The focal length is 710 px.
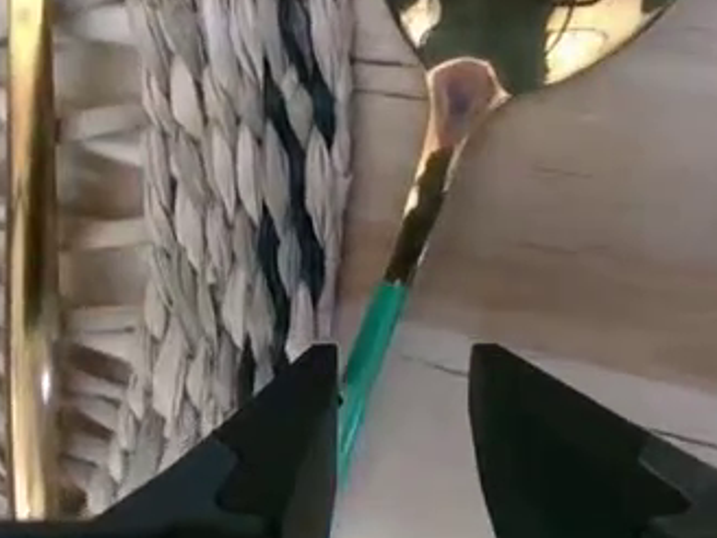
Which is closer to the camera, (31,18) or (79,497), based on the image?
(31,18)

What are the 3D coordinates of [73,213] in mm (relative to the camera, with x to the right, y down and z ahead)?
(-45, -9, 109)

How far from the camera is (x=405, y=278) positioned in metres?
0.11

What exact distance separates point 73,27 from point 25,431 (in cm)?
6.8

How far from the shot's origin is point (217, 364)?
0.11 metres

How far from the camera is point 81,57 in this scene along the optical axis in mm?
101

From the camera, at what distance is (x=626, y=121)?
9.4 cm

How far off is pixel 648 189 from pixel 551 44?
2.4cm

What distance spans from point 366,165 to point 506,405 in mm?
39

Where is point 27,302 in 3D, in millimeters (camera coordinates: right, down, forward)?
(-53, 5, 112)

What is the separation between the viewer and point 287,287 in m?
0.11

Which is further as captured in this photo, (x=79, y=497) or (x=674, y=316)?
(x=79, y=497)

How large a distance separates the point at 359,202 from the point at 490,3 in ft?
0.11

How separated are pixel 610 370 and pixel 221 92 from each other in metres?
0.07

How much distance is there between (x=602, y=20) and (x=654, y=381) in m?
0.05

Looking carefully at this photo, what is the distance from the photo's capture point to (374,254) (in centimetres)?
10.6

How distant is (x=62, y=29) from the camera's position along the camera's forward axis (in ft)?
0.33

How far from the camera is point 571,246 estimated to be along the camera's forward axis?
0.331 ft

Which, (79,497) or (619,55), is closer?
(619,55)

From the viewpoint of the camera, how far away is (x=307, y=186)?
102 millimetres

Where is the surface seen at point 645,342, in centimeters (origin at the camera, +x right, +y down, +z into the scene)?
(4.1, 1.1, 10.4)
